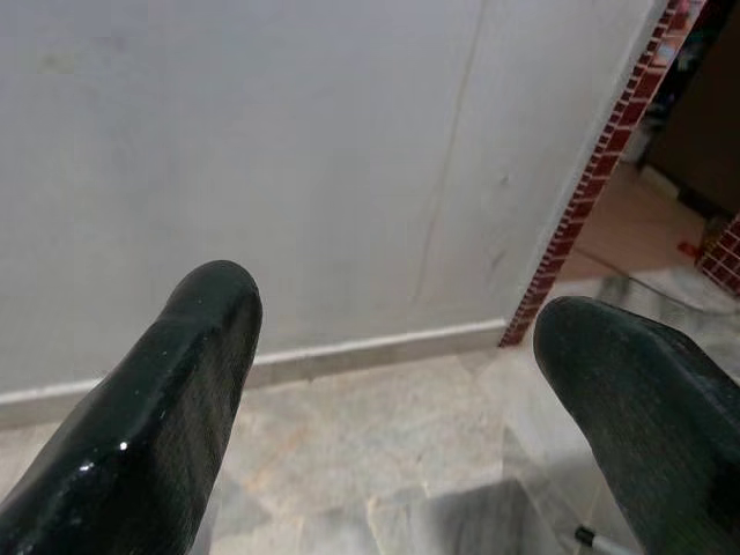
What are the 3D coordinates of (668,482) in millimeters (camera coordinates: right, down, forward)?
(42, 29, 67)

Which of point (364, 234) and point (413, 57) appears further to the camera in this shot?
point (364, 234)

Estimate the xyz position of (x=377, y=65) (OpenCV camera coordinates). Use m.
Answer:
(0.003, -0.300, 0.668)

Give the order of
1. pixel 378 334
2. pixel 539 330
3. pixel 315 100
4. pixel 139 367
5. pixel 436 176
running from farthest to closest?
pixel 378 334
pixel 436 176
pixel 315 100
pixel 539 330
pixel 139 367

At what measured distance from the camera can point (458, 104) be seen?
2.468ft

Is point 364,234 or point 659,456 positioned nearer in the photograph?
point 659,456

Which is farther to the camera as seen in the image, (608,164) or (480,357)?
(480,357)

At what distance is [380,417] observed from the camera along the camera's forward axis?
1.004m

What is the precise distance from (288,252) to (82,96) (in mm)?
372

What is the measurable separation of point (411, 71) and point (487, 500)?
78.6 cm

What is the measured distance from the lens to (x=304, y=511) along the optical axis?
0.849 meters

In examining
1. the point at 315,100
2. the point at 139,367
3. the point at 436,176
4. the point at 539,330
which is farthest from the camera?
the point at 436,176

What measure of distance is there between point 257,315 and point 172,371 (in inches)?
1.43

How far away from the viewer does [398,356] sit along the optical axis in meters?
1.100

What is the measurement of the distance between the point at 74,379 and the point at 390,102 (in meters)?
0.753

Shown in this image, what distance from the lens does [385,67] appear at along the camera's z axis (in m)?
0.673

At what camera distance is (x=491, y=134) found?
81.0cm

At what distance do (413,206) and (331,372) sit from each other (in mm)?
434

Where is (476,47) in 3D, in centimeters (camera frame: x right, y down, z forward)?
(15.1, -34.0, 69.9)

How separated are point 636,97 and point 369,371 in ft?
2.480

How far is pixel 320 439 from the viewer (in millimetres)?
948

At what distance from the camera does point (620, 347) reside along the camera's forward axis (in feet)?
0.258

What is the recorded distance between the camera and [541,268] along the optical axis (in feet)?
3.426
